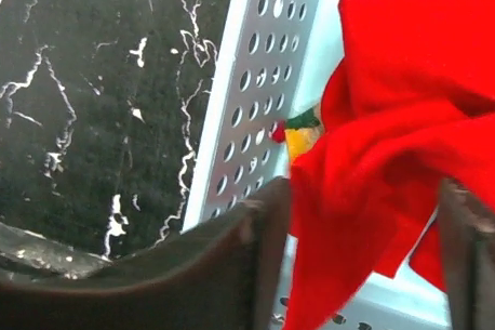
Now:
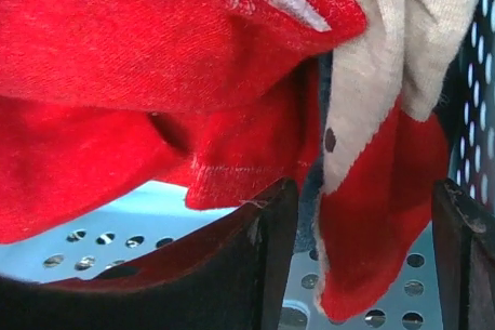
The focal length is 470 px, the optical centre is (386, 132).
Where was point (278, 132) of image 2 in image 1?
out of view
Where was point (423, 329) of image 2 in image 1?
out of view
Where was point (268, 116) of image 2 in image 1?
out of view
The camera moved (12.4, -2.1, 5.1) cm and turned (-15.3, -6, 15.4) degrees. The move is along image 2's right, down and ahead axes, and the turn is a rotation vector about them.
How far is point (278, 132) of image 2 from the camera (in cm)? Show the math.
Same point in image 1: out of view, so can't triangulate
Estimated depth ≈ 15.8 cm
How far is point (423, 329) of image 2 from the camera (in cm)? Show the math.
Same point in image 1: out of view, so can't triangulate
Estimated depth ≈ 17.8 cm
